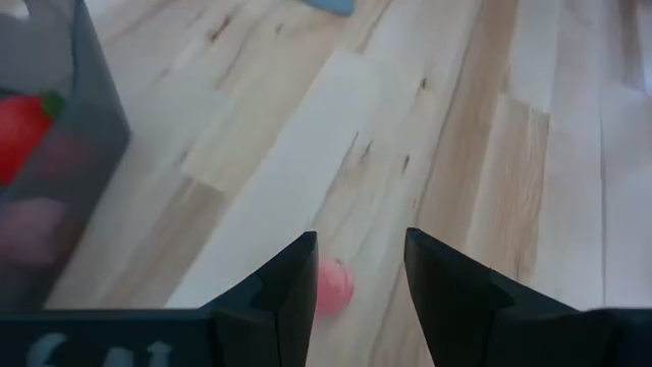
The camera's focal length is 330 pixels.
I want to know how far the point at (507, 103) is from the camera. Roughly 260 mm
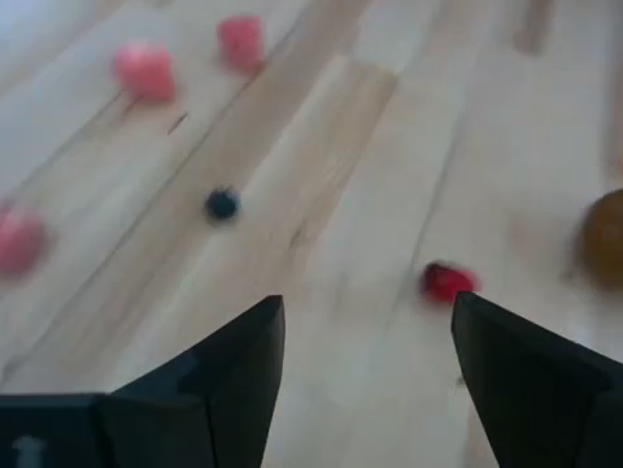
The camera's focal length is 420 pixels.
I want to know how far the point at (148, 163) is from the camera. Roughly 209 mm
